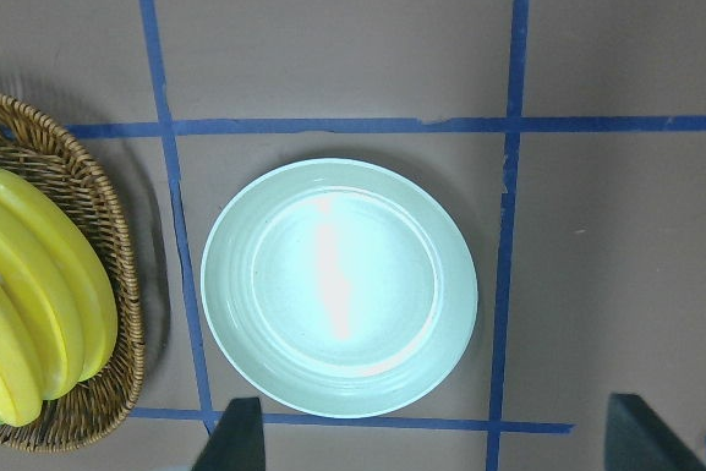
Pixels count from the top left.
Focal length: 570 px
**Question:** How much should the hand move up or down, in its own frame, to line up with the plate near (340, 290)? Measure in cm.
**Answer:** down 3.1 cm

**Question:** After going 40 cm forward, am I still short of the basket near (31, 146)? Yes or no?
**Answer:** no

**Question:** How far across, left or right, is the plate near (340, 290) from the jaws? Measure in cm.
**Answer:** left 5.6 cm

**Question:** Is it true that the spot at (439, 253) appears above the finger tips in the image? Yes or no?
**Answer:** yes

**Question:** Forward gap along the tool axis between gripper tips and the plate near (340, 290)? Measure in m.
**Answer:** 0.260 m

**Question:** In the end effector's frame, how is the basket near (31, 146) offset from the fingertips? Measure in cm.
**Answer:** left 27.0 cm; up 7.4 cm; forward 25.4 cm

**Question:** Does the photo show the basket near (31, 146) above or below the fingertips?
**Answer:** above

